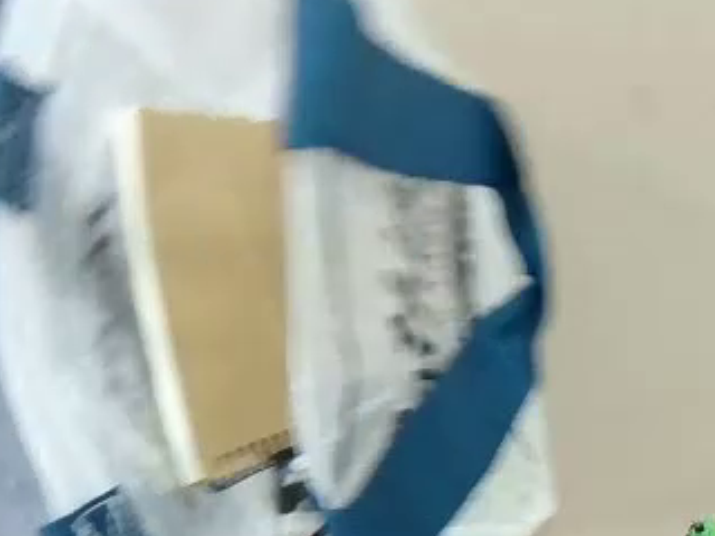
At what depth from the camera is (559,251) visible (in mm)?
460

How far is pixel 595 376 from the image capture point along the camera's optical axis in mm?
454

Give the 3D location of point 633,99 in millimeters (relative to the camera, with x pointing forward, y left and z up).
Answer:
(452, -160, 104)

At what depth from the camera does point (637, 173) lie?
1.482 feet

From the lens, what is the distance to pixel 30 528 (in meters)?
1.619

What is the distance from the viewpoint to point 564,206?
1.508 feet

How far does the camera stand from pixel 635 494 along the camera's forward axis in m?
0.448

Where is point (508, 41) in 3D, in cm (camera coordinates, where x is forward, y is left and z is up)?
(46.7, -8.6, 13.8)

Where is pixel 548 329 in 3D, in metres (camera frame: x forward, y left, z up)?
(0.460, -0.111, -0.035)

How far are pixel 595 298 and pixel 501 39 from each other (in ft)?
0.544

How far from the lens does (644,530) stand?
44.6cm

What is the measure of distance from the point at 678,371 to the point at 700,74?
0.181m

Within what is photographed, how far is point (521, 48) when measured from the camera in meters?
0.466

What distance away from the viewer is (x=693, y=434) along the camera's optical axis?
44.2 centimetres
